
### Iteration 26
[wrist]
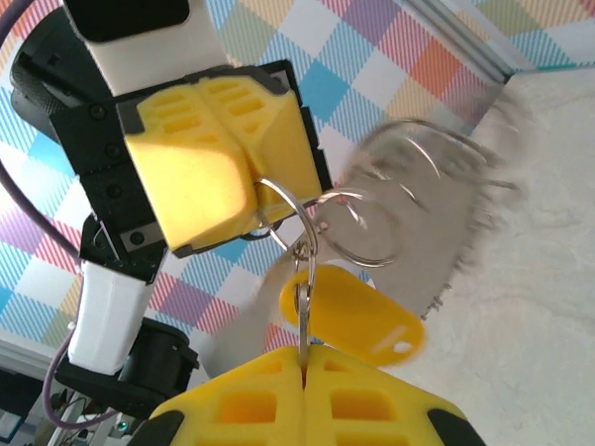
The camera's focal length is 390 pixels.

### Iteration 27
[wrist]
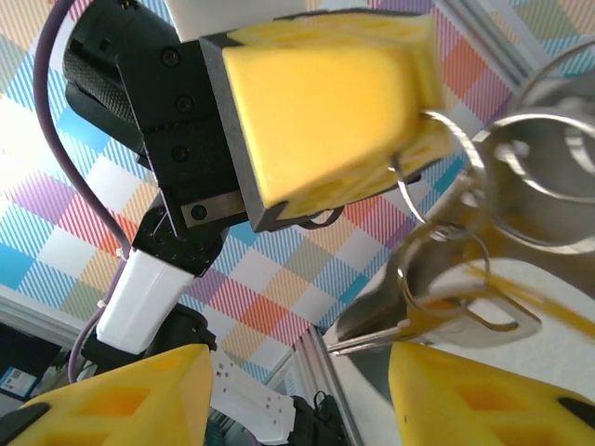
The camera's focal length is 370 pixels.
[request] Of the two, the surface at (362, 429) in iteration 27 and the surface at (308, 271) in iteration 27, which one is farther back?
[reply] The surface at (308, 271) in iteration 27
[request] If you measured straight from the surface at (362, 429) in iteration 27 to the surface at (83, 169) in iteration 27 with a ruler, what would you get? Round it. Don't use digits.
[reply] Sixty-nine centimetres

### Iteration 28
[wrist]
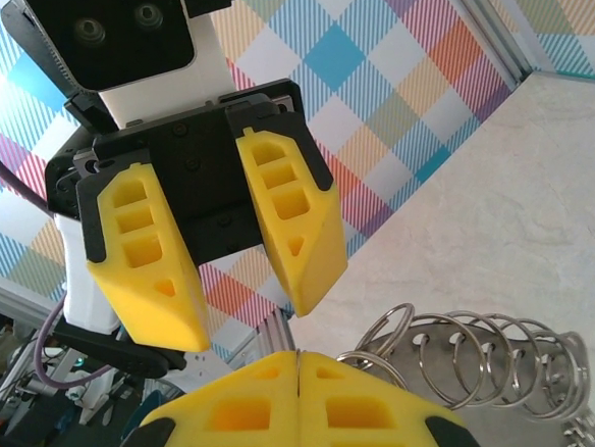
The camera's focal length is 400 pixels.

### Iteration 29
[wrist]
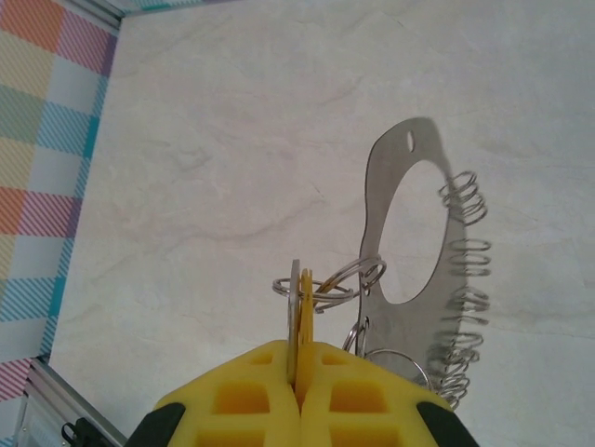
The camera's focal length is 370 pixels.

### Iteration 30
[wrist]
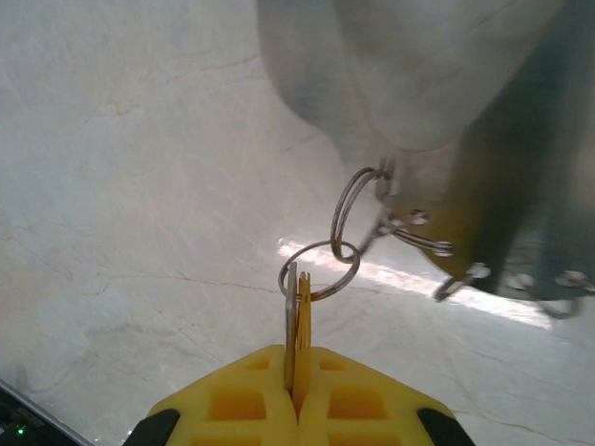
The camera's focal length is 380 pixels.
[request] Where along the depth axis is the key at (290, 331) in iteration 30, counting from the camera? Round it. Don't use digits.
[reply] Seven centimetres
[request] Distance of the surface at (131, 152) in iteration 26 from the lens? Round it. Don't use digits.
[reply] Ten centimetres
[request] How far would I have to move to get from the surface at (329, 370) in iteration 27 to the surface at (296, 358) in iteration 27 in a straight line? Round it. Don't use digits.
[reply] Fourteen centimetres
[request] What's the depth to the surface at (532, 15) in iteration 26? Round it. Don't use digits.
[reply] Sixty-one centimetres
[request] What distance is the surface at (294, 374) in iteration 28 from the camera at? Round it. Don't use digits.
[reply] Eight centimetres
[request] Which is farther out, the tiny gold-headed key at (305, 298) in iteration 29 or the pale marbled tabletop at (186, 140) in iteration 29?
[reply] The pale marbled tabletop
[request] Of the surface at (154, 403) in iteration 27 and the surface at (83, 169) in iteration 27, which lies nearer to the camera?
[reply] The surface at (154, 403) in iteration 27
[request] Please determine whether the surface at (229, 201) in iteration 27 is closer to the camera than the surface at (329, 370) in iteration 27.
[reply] Yes
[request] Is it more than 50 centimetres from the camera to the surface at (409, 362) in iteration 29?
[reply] No
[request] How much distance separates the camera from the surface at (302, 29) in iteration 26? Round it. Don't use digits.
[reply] Seventy-two centimetres
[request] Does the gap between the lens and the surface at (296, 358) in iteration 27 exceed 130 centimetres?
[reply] No
